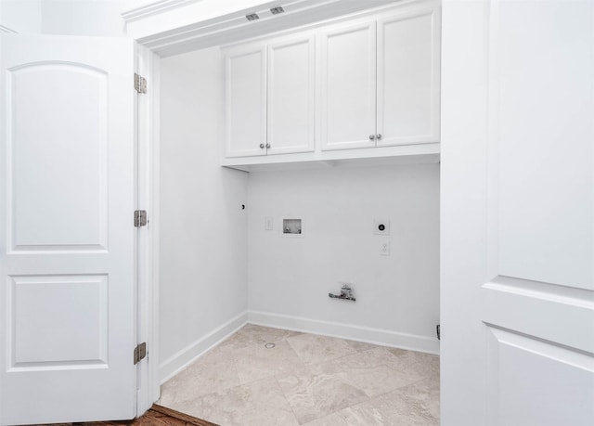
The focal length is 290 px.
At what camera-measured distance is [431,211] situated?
2260 mm

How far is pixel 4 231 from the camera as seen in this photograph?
4.67 ft

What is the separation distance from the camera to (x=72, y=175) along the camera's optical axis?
1451 mm

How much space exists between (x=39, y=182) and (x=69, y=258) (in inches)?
16.1

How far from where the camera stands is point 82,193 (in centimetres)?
146

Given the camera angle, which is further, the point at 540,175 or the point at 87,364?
the point at 87,364

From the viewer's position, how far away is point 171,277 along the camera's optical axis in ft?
6.34

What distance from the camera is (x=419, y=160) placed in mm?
2191

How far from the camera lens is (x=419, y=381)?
1882mm

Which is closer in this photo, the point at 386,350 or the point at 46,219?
the point at 46,219

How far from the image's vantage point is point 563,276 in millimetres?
735

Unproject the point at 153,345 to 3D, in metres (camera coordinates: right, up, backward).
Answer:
(-0.83, -0.77, -1.66)

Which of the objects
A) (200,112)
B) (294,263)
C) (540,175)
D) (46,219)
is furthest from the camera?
(294,263)

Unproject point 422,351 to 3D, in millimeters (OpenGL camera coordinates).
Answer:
(999, -1099, -2270)

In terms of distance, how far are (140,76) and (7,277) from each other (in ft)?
4.03

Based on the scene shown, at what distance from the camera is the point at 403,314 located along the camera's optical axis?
92.8 inches

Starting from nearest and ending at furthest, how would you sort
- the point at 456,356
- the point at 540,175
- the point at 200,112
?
the point at 540,175, the point at 456,356, the point at 200,112

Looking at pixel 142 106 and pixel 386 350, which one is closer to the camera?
pixel 142 106

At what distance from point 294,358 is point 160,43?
2237mm

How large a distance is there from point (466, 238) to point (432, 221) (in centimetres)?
146

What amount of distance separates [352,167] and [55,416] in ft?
8.08

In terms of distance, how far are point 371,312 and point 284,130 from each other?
1688mm

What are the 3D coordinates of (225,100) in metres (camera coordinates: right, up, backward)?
(-0.61, 0.96, -2.44)
